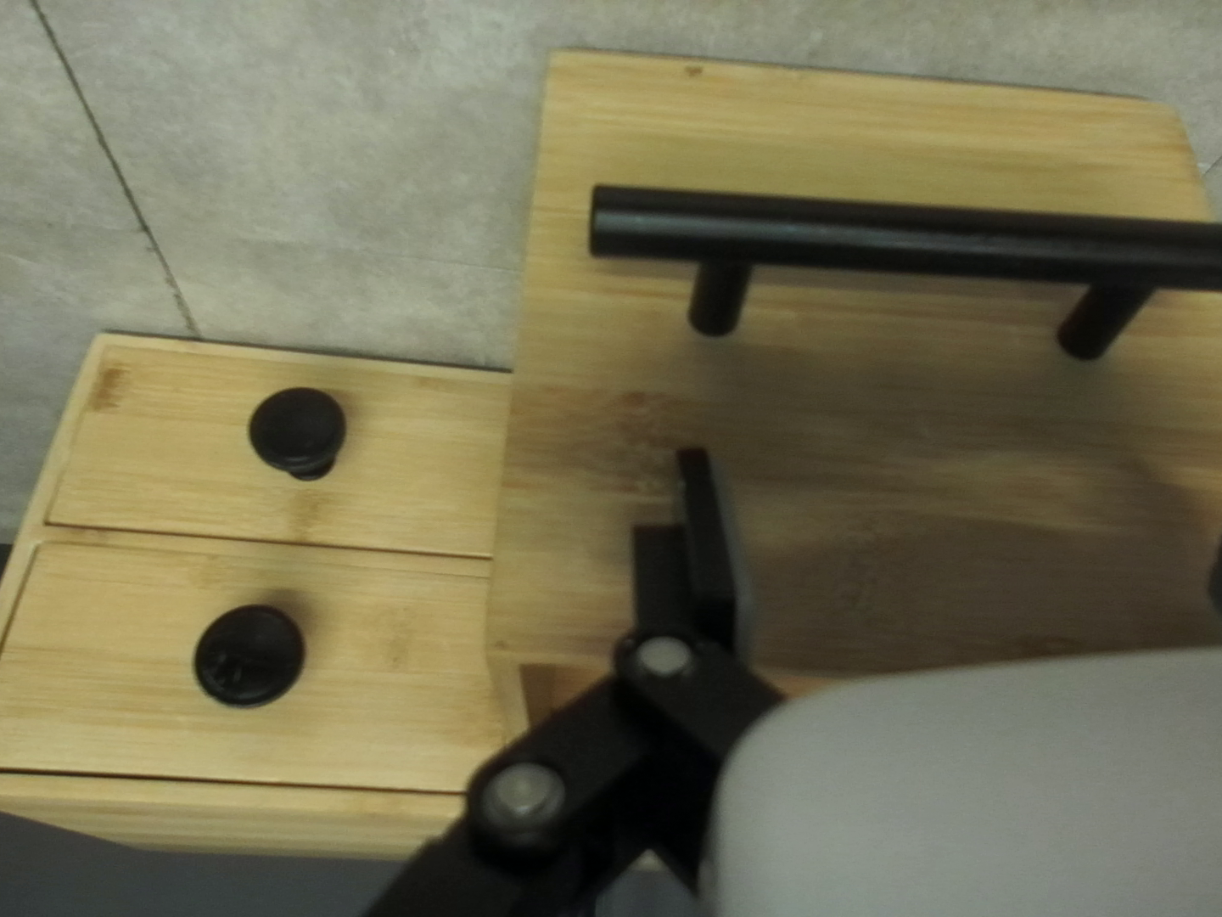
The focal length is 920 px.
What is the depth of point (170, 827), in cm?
33.6
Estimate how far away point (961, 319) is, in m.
0.191
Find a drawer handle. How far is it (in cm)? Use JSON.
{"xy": [297, 424], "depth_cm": 31.7}
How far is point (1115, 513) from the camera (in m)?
0.172
